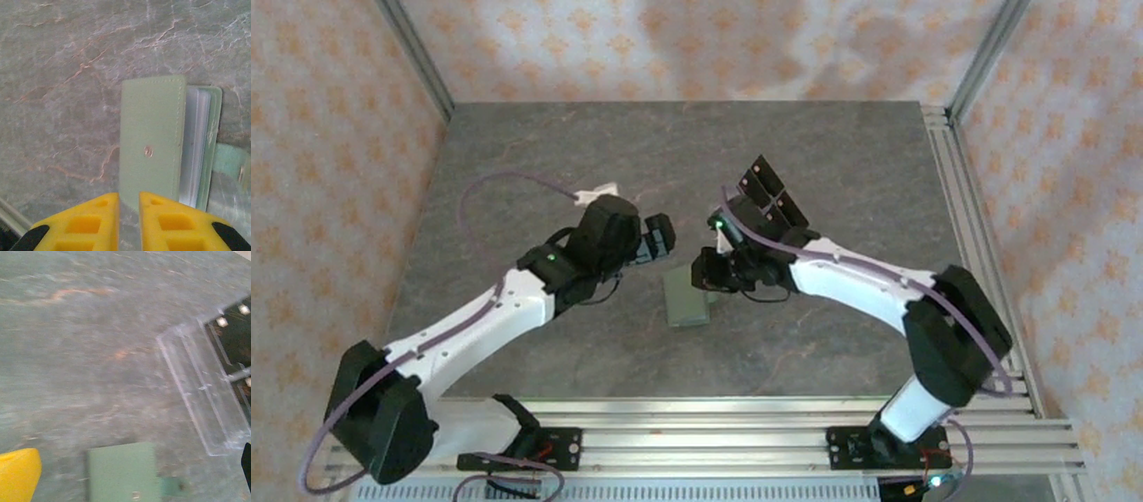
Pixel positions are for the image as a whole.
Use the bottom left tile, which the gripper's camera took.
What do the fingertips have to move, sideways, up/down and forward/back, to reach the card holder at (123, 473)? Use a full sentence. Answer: To touch the card holder at (123, 473), the robot must shift its gripper 2.1 centimeters left, 13.9 centimeters down and 10.1 centimeters forward.
